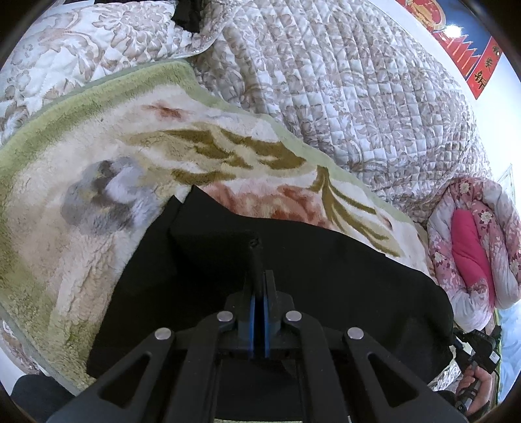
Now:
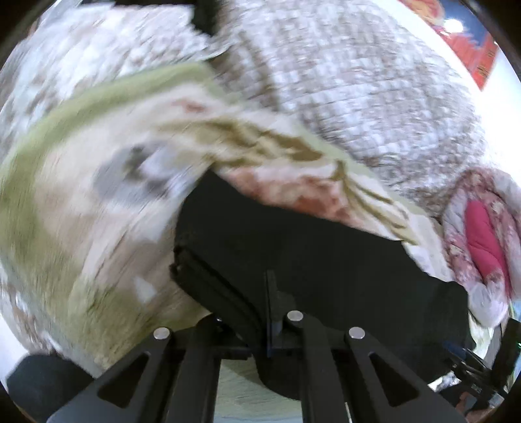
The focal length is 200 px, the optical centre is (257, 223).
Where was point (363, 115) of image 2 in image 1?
[350, 119]
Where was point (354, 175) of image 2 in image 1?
[336, 183]
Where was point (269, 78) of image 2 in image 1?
[252, 78]
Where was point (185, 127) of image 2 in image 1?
[156, 138]
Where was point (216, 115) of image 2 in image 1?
[192, 121]
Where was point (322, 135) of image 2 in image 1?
[304, 139]
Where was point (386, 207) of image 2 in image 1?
[369, 217]
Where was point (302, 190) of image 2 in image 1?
[279, 203]
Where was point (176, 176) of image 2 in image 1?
[142, 199]
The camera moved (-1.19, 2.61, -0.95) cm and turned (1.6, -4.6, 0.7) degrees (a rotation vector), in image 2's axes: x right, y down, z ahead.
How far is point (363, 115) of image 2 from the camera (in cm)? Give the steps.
Same point in image 1: (350, 119)
Lens distortion: too large to triangulate
Depth ≈ 39.1 cm
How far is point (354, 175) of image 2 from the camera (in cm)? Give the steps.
Same point in image 1: (336, 183)
Lens distortion: too large to triangulate
Depth ≈ 37.9 cm
